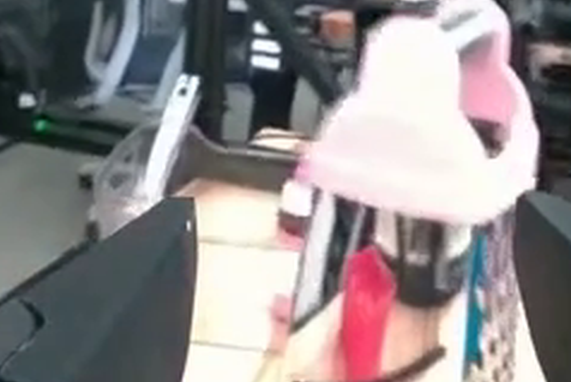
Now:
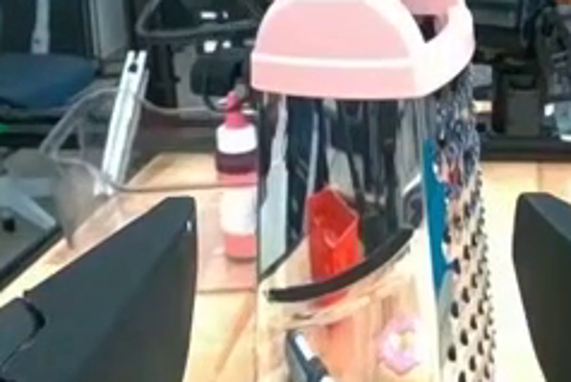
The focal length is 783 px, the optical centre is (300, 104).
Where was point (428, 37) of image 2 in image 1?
[490, 152]
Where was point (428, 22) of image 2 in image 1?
[491, 131]
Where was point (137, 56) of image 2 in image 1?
[190, 80]
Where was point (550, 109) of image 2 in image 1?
out of view
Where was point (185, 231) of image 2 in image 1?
on the gripper
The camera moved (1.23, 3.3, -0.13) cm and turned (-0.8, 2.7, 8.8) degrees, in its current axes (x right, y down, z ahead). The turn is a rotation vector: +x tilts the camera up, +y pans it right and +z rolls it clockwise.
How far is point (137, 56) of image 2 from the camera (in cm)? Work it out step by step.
Same point in image 1: (190, 80)
Lens distortion: small
With the camera's turn undone = (190, 80) rotated by (0.8, -2.7, -8.8) degrees = (149, 89)
Shift in y = 89 − 56 = 33 px
Pixels from centre = 89 − 104 = -15 px
Depth = (focal length × move down − pixels from centre × move ahead) / shift = (783 × 3.3 − (-15) × (-0.13)) / 33 = (2583.9 − 1.95) / 33 = 2581.95 / 33 = 78.2 cm
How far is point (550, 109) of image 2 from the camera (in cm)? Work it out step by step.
Same point in image 1: out of view, so can't triangulate
Estimated depth ≈ 77.3 cm
